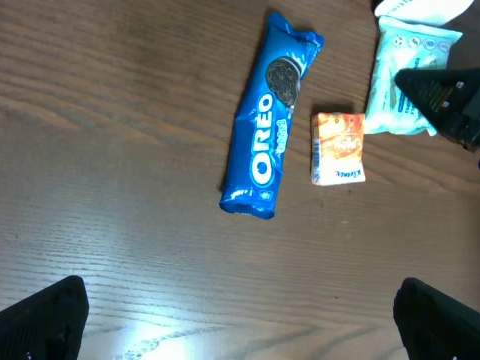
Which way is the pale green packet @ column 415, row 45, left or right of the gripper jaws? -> right
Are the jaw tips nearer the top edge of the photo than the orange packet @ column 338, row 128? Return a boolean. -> false
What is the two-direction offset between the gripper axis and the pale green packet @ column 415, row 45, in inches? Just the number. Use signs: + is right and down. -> (7.6, -2.0)
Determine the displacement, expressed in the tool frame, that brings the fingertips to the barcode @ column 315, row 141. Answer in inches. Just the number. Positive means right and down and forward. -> (3.1, 1.6, 9.9)
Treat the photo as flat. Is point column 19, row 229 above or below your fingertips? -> above
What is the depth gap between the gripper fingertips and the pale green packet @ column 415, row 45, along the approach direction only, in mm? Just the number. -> 313
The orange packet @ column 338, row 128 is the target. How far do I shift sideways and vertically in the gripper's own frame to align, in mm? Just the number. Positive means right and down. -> (101, 25)
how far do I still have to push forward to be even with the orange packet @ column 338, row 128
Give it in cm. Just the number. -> 25.1
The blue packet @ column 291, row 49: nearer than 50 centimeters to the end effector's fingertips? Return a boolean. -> true
